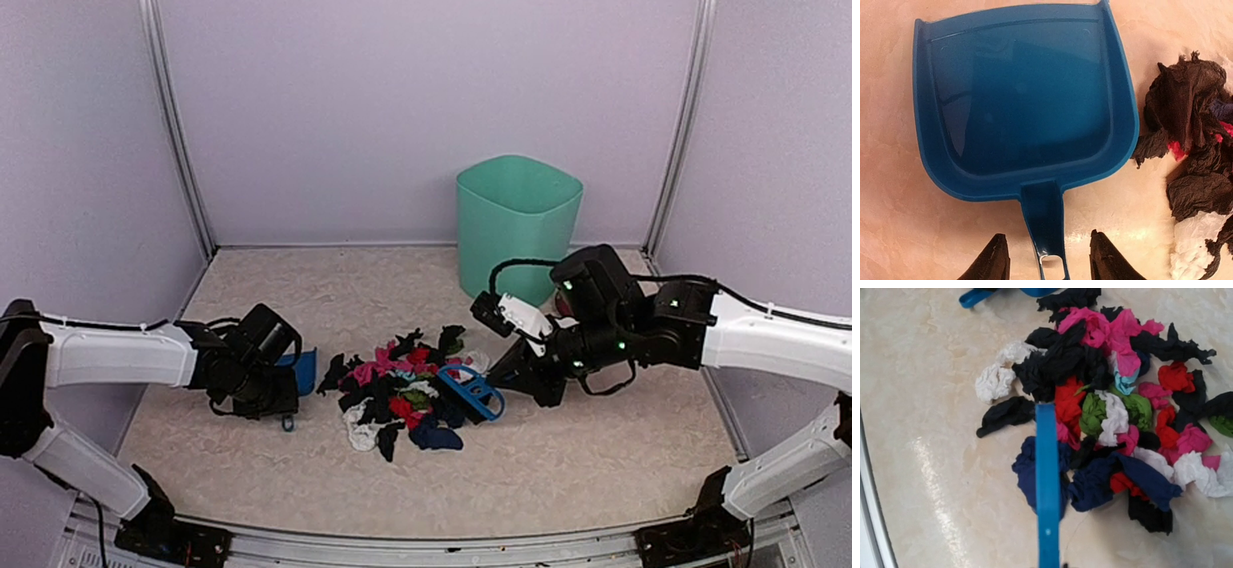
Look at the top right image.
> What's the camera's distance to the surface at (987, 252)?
roughly 7.4 centimeters
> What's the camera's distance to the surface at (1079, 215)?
roughly 12.4 centimeters
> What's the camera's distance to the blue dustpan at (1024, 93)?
roughly 11.4 centimeters
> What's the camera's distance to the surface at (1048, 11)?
roughly 11.4 centimeters
